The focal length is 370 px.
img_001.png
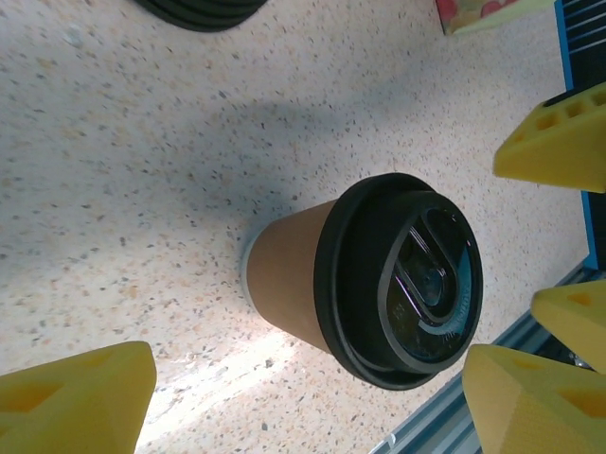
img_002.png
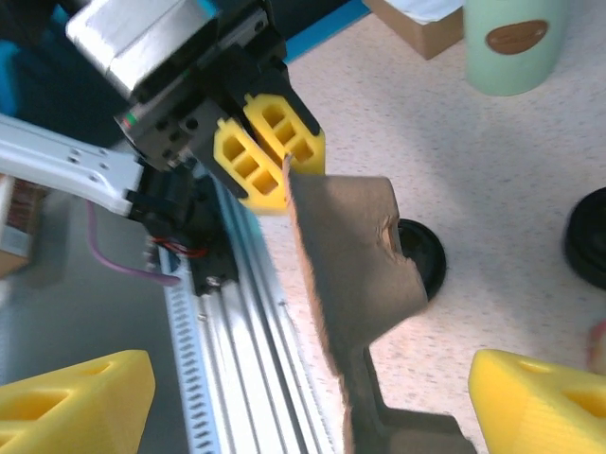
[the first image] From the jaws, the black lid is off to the right as seen in the photo.
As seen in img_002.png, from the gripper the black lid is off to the right.
